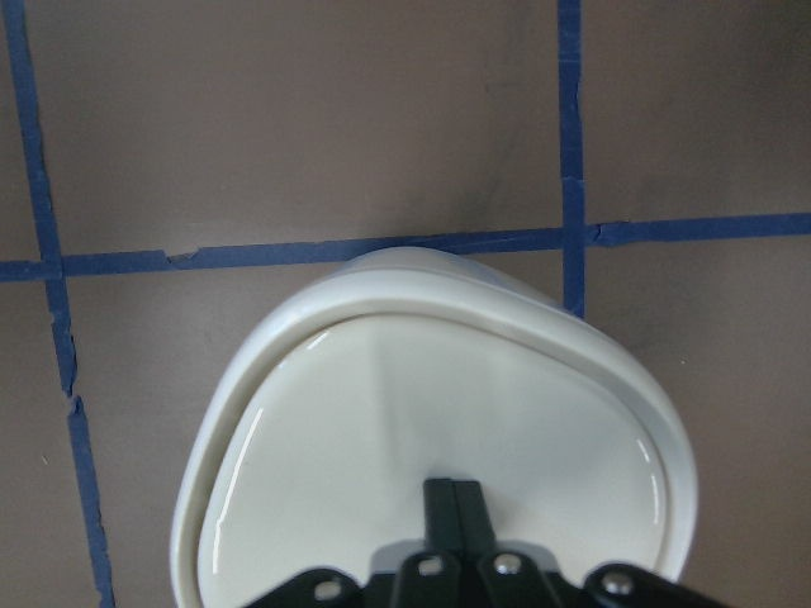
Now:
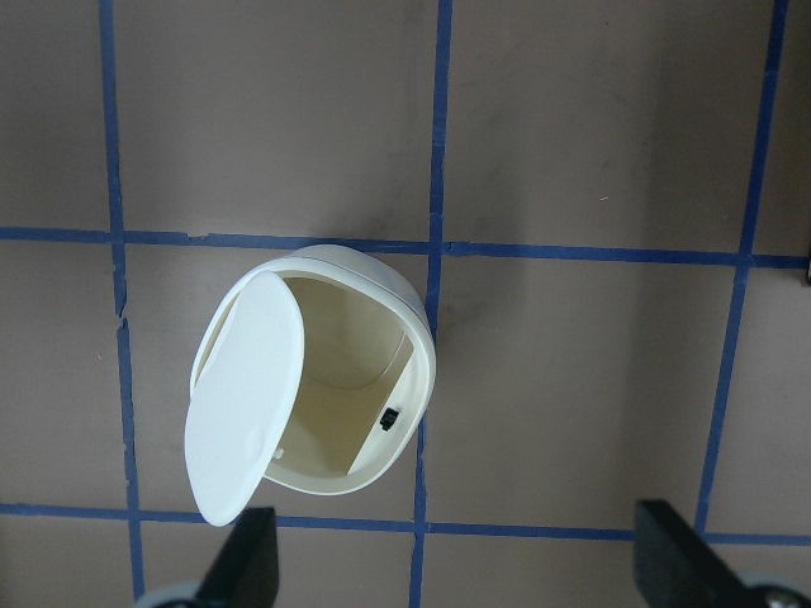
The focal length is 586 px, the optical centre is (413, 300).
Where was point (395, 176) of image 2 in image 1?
[500, 122]
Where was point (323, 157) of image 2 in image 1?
[377, 102]
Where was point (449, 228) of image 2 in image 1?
[595, 201]
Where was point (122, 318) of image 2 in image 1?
[73, 397]
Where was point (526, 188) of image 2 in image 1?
[722, 120]
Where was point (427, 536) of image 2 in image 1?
out of view
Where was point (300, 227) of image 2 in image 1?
[348, 223]
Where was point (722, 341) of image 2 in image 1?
out of view
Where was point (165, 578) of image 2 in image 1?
out of view
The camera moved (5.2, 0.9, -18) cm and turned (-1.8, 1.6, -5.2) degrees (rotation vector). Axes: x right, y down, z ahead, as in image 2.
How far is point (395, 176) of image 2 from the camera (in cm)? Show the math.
Match in image 1: (500, 122)
Lens distortion: small
Corrected for the turn = (500, 122) rotated by (1.8, -1.6, 5.2) degrees = (501, 110)
Parallax in x = 501 − 395 = 106 px
Pixels from centre = 501 − 413 = 88 px
Depth = (focal length × move right − pixels from centre × move ahead) ÷ parallax = (586 × 5.2 − 88 × (-18)) ÷ 106 = (3047.2 − (-1584)) ÷ 106 = 4631.2 ÷ 106 = 43.7 cm
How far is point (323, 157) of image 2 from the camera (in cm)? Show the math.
Match in image 1: (377, 102)
Lens distortion: small
Corrected for the turn = (377, 102) rotated by (1.8, -1.6, 5.2) degrees = (379, 78)
Parallax in y = 78 − 157 = -79 px
Pixels from centre = 78 − 300 = -222 px
Depth = (focal length × move down − pixels from centre × move ahead) ÷ parallax = (586 × 0.9 − (-222) × (-18)) ÷ (-79) = (527.4 − 3996) ÷ (-79) = -3468.6 ÷ (-79) = 43.9 cm
